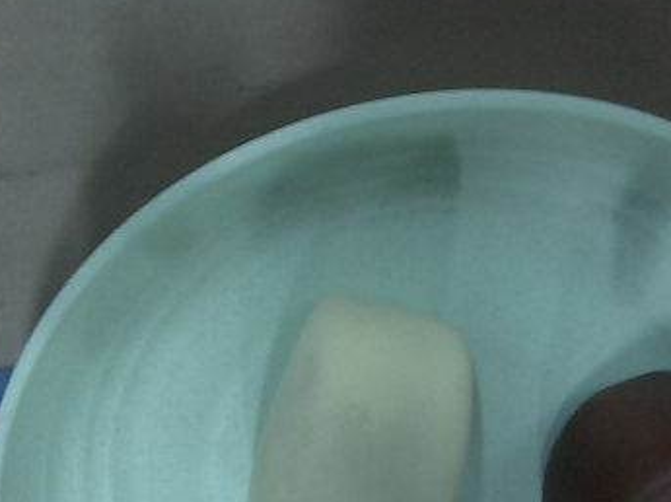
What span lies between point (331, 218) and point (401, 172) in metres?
0.018

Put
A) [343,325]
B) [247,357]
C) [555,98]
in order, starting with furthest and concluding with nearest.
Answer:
[247,357], [343,325], [555,98]

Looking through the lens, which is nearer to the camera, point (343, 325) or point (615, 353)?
point (343, 325)

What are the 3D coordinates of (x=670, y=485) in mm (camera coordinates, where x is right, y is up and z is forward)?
(67, -47, 182)

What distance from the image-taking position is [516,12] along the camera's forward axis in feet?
0.593

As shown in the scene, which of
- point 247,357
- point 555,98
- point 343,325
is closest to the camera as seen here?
point 555,98

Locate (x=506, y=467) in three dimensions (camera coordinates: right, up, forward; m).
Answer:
(0.041, -0.052, 0.220)

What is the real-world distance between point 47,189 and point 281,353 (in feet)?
0.203

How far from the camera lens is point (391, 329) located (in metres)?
0.181

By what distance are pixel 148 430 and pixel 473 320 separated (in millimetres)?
78

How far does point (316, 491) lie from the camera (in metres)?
0.172

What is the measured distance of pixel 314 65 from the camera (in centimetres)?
18.2

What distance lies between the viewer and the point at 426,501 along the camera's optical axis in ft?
0.567

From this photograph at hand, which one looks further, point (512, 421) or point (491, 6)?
point (512, 421)

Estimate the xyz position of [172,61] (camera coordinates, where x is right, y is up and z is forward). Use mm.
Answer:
(-33, 38, 179)

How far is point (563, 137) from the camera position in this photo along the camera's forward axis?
0.173 meters

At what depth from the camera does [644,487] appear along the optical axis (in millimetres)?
184

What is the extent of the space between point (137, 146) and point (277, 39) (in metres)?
0.037

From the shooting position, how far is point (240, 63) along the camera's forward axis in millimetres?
180

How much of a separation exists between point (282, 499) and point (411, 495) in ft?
0.081

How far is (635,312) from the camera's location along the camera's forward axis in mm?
205

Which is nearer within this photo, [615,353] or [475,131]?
[475,131]

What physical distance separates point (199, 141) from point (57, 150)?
2.9 centimetres
